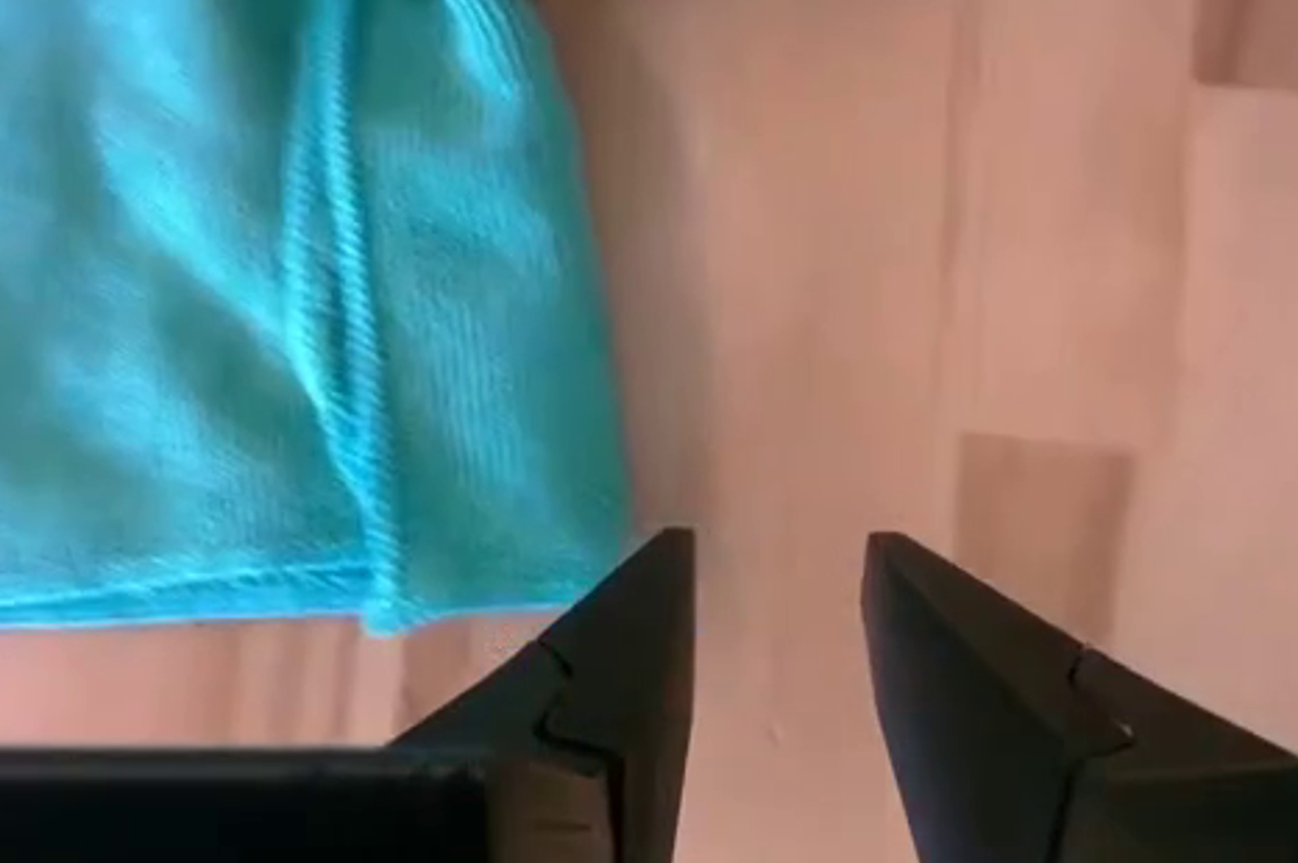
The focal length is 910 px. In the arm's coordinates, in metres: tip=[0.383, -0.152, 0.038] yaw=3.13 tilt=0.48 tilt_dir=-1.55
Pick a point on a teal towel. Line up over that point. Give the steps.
Teal towel: at (215, 388)
Going straight down, the gripper lands at: (778, 566)
Offset right in the image ≈ -0.095 m
Offset up in the image ≈ 0.030 m
Image right, in the arm's axes = (cos(yaw), sin(yaw)) = (cos(3.13), sin(3.13)) = (-1.000, 0.012)
Image up, in the arm's axes = (-sin(yaw), cos(yaw)) = (-0.012, -1.000)
Move = offset right · image right + offset up · image up = -0.095 · (-1.000, 0.012) + 0.030 · (-0.012, -1.000) = (0.095, -0.031) m
New position = tip + move = (0.383, -0.152) + (0.095, -0.031) = (0.478, -0.183) m
Distance to move = √(0.095² + (-0.031)²) = 0.100 m
Lined up already (within 0.02 m)? 0.100 ≥ 0.02, so no
